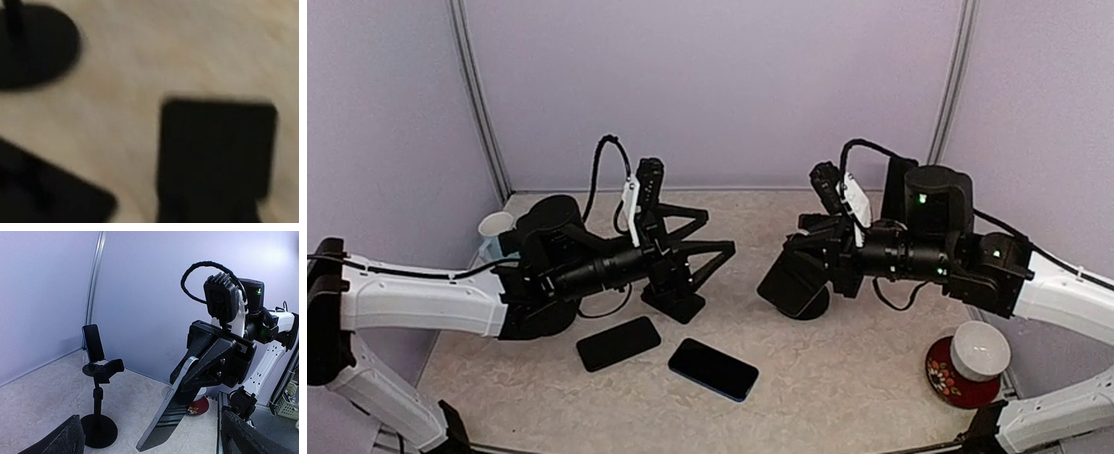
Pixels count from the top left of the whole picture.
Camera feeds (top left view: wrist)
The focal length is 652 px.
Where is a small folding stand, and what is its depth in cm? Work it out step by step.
Pixel: (214, 196)
Endpoints: (158, 194), (263, 200)
Size in the image = √((263 − 158)² + (200 − 194)²) = 105 px
Real size ≈ 6.4 cm
Distance from the camera = focal length × real size ÷ size in the image = 652 × 6.4 ÷ 105 = 39.7 cm
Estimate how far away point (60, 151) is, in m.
0.500
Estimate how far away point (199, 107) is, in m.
0.372
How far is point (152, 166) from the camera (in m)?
0.488
